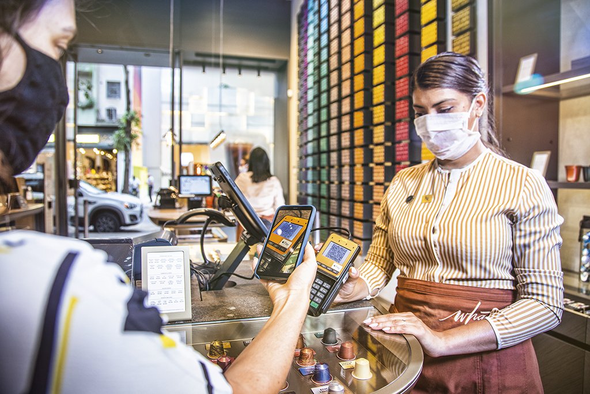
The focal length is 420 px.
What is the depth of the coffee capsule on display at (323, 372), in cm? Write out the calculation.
Opposite edges: (321, 363), (321, 385)
Real size ≈ 5.0 cm
Size in pixels = 385 - 363 = 22 px
Distance = focal length · real size / size in pixels = 420 · 5.0 / 22 = 95.5 cm
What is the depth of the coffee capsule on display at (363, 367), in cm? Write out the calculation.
Opposite edges: (361, 357), (361, 380)
Real size ≈ 5.3 cm
Size in pixels = 380 - 357 = 23 px
Distance = focal length · real size / size in pixels = 420 · 5.3 / 23 = 96.8 cm
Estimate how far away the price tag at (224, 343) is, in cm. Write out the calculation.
Opposite edges: (205, 345), (230, 344)
Real size ≈ 7.0 cm
Size in pixels = √((230 - 205)² + (345 - 344)²) = 25 px
Distance = focal length · real size / size in pixels = 420 · 7.0 / 25 = 117.6 cm
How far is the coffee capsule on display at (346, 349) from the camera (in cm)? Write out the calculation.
Opposite edges: (346, 341), (346, 360)
Real size ≈ 5.1 cm
Size in pixels = 360 - 341 = 19 px
Distance = focal length · real size / size in pixels = 420 · 5.1 / 19 = 112.7 cm
